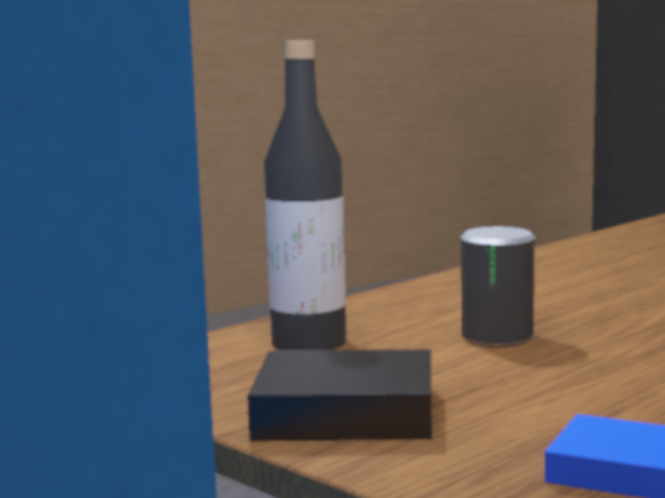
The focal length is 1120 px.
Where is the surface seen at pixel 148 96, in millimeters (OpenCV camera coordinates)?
(-40, -34, 253)

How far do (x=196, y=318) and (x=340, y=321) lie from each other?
85.1 cm

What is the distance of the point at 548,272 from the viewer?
55.95 inches

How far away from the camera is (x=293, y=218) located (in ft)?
3.544

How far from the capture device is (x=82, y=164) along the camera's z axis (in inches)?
10.32

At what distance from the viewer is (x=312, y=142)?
1.075 m

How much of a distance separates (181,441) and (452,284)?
111.5 cm

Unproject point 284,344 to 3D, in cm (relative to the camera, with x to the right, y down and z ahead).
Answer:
(-4.7, 9.5, 111.2)

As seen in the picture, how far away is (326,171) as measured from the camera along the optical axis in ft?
3.536

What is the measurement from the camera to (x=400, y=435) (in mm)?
866

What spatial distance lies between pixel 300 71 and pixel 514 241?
0.262 meters

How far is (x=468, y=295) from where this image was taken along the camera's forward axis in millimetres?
1104

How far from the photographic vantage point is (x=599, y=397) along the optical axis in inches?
37.25

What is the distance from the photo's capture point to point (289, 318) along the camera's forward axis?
1.103 meters

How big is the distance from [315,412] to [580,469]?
215mm

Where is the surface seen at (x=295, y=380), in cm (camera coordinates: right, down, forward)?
(-2.9, 10.5, 90.1)
